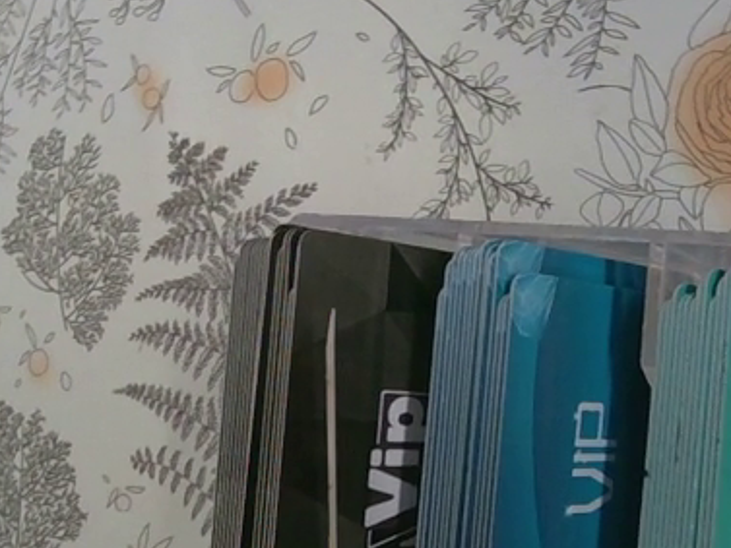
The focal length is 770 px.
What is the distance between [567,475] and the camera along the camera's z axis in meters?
0.137

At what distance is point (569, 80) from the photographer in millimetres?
198

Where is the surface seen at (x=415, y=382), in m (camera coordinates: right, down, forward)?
(0.009, 0.021, 0.143)

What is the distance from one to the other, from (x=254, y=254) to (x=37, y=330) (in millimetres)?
147

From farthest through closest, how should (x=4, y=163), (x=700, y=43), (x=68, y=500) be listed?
(x=4, y=163) → (x=68, y=500) → (x=700, y=43)

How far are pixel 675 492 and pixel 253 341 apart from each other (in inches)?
3.06

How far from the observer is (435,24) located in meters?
0.213

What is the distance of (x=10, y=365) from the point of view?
25.5cm

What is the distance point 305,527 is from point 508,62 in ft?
0.433

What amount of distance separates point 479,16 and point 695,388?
11.9 cm

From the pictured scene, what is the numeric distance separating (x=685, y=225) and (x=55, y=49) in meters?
0.209

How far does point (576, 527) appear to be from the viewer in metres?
0.137

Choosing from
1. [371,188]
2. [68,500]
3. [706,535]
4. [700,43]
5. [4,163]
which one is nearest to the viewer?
[706,535]

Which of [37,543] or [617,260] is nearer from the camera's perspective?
[617,260]

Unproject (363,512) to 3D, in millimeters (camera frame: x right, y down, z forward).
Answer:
(0, 44, 138)

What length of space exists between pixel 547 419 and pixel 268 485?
51 millimetres

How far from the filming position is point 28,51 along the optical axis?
0.268 meters

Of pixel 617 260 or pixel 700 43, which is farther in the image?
pixel 700 43

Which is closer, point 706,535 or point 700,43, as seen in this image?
point 706,535

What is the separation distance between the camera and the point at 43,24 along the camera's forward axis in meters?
0.266

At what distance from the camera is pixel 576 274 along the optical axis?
0.452ft

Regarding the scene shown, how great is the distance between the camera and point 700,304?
0.133m

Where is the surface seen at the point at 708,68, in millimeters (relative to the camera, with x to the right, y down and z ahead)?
(80, -47, 187)
